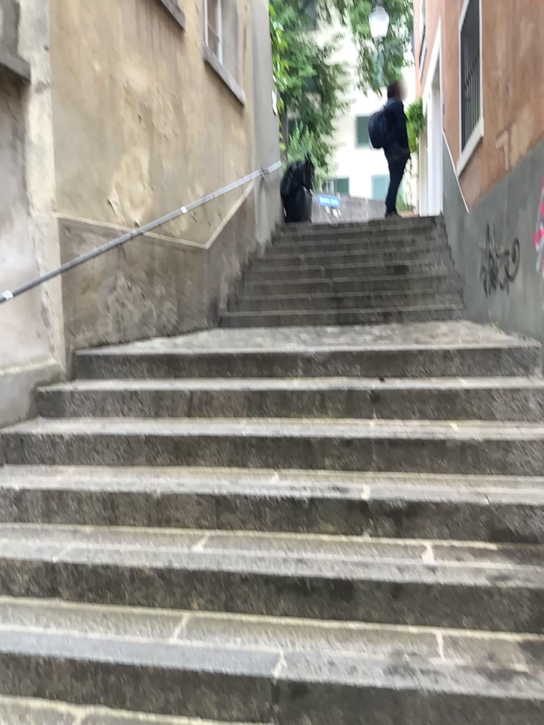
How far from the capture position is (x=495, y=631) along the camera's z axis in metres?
1.86

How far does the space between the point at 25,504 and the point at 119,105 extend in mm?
2669

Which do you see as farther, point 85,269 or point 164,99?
point 164,99

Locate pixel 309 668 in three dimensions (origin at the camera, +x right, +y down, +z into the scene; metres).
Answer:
(0.11, 0.91, 1.75)

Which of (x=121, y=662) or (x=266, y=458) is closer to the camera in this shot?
(x=121, y=662)

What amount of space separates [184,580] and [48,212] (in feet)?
7.01

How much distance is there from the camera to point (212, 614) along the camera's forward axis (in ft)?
6.77

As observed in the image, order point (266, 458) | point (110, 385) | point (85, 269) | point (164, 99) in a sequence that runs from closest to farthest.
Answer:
point (266, 458) < point (110, 385) < point (85, 269) < point (164, 99)

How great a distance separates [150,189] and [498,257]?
2450 mm

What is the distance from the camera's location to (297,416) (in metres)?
2.81

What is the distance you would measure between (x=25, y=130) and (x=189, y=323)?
1882 mm

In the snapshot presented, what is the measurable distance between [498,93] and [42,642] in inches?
139

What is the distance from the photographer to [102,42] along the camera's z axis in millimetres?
3766

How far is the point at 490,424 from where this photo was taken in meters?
2.58

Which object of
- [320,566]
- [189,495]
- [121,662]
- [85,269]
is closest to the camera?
[121,662]

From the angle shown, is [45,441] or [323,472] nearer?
[323,472]

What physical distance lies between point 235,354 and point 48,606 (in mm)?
1591

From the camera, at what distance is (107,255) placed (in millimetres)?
3699

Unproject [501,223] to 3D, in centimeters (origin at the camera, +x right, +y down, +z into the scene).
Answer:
(142, -81, 374)

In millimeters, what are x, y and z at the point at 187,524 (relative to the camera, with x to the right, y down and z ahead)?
(-329, 665, 2377)

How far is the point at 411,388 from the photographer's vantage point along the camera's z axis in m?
2.84

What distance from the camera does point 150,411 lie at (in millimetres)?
3020

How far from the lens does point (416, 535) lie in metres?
2.18
